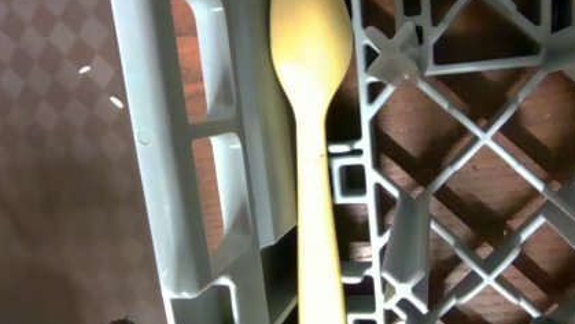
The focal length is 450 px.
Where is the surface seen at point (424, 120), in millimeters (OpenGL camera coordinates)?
(57, 17, -181)

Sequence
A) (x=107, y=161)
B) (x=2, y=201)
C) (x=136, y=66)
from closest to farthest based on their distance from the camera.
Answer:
(x=136, y=66) < (x=107, y=161) < (x=2, y=201)

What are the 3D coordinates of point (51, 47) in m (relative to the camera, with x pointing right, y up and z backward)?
(-0.112, 0.054, -0.227)

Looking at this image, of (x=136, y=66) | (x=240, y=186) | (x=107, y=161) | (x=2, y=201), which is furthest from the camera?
(x=2, y=201)

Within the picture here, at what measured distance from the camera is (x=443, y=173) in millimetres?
163

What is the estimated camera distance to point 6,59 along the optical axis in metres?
0.236

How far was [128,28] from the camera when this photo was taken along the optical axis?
102 millimetres

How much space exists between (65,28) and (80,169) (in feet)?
0.222

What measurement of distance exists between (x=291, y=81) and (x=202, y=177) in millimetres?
80

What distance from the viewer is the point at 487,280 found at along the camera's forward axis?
0.156 metres

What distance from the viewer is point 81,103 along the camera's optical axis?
227mm

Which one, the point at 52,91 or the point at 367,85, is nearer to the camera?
the point at 367,85

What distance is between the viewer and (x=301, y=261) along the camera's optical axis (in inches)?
6.75

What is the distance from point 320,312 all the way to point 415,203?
5.7 centimetres

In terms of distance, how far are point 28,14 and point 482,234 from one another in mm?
234

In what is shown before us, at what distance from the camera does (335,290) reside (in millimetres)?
173

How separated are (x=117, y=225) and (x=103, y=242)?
1.3 cm

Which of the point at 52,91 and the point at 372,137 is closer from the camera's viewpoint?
the point at 372,137

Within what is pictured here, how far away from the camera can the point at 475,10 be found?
0.167 metres

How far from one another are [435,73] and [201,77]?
0.344ft

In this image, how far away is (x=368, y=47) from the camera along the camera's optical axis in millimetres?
171

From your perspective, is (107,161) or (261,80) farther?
(107,161)

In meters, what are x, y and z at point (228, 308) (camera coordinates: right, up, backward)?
(-0.017, -0.044, -0.132)
